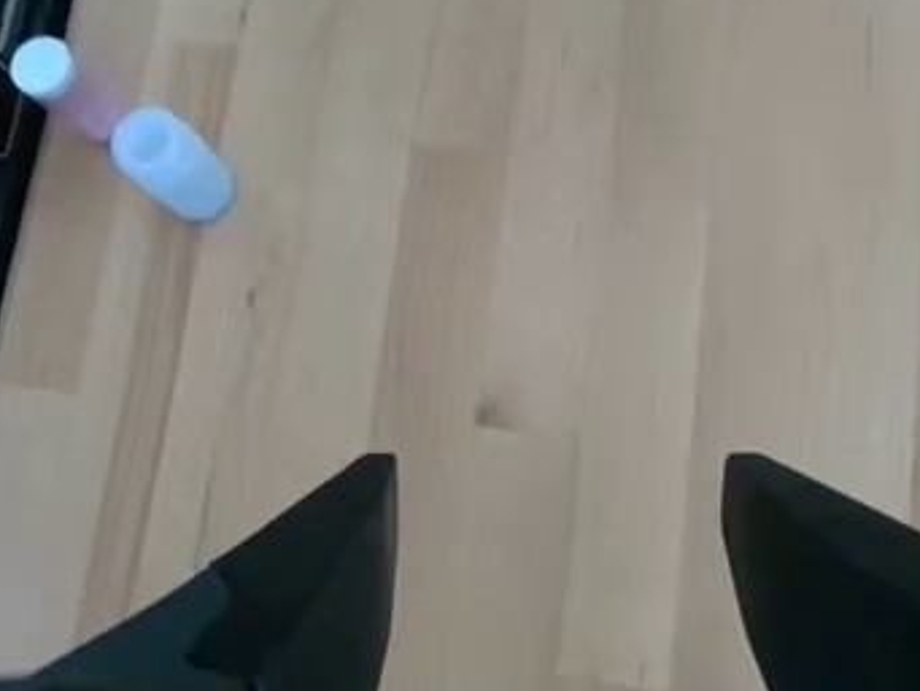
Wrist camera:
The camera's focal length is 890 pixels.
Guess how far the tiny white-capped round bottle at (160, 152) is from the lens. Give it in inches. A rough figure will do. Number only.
14
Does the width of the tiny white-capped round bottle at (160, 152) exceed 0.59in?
Yes
